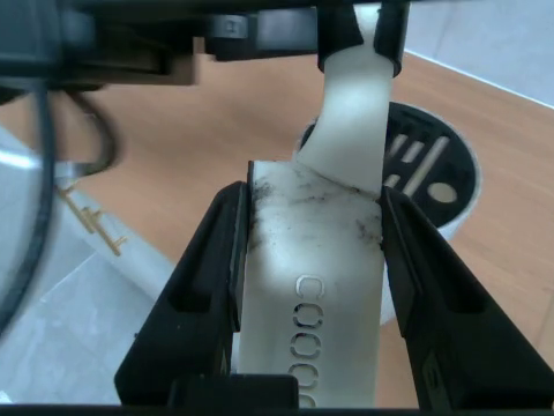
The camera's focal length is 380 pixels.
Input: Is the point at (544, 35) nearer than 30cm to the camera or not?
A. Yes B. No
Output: B.
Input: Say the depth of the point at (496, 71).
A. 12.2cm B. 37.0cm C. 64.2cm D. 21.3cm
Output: C.
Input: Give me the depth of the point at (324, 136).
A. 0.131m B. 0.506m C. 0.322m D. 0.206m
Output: A.
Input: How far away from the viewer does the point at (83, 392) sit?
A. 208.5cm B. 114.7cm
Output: B.
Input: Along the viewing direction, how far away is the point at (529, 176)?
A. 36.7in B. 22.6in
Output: B.
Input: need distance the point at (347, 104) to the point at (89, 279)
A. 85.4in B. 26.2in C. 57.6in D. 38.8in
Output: C.
